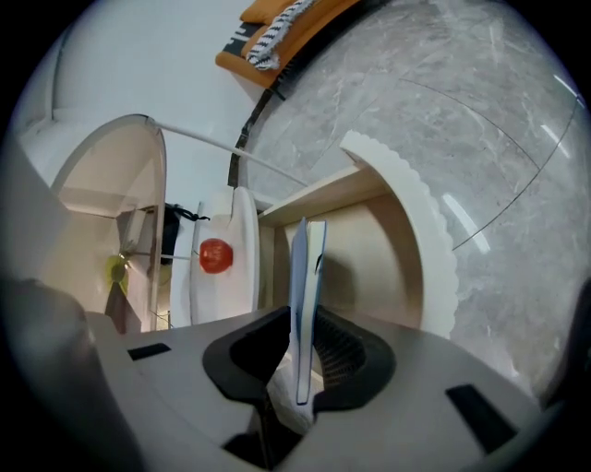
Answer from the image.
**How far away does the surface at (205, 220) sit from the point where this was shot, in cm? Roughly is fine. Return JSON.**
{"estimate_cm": 83}

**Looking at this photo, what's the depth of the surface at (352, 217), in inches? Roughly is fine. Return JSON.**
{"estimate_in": 9}

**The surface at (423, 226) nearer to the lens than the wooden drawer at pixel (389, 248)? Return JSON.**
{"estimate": true}

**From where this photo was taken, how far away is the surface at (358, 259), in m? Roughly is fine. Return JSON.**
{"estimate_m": 0.20}

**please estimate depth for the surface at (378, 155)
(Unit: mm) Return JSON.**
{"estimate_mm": 94}

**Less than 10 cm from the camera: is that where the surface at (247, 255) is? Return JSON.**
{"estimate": false}

